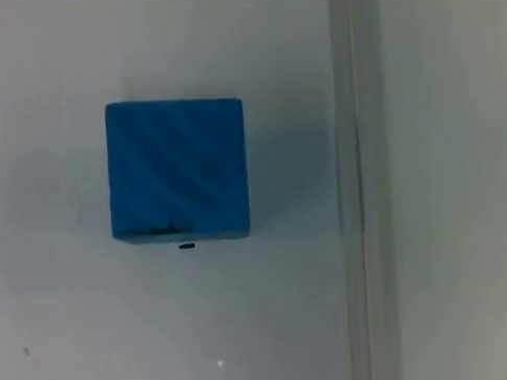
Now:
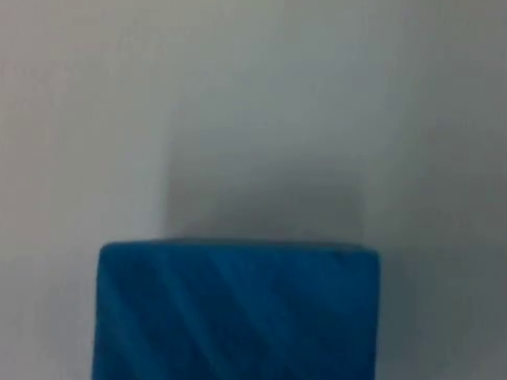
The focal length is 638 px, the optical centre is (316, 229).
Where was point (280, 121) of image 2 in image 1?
[186, 57]
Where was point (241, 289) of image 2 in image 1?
[176, 111]
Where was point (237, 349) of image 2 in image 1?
[177, 139]
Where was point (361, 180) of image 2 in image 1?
[235, 86]
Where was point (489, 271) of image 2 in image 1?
[311, 130]
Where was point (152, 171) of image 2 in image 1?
[114, 91]
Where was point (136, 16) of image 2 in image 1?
[96, 4]
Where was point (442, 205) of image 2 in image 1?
[282, 96]
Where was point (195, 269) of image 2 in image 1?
[152, 104]
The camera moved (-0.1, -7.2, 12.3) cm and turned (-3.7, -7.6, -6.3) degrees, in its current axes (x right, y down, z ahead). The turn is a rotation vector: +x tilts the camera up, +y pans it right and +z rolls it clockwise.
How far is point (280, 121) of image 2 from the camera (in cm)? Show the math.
In image 1: (186, 57)
Lens distortion: small
Corrected for the turn = (186, 57) rotated by (3.7, 7.6, 6.3) degrees = (292, 6)
Parallax in y = 6 − 121 = -115 px
Pixels from centre = 6 − 229 = -223 px
Depth = (focal length × move down − pixels from centre × move ahead) ÷ parallax = (638 × (-7.2) − (-223) × 12.3) ÷ (-115) = (-4593.6 − (-2742.9)) ÷ (-115) = -1850.7 ÷ (-115) = 16.1 cm
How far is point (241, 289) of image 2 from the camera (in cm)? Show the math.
In image 1: (176, 111)
Lens distortion: small
Corrected for the turn = (176, 111) rotated by (3.7, 7.6, 6.3) degrees = (277, 60)
Parallax in y = 60 − 289 = -229 px
Pixels from centre = 60 − 229 = -169 px
Depth = (focal length × move down − pixels from centre × move ahead) ÷ parallax = (638 × (-7.2) − (-169) × 12.3) ÷ (-229) = (-4593.6 − (-2078.7)) ÷ (-229) = -2514.9 ÷ (-229) = 11.0 cm
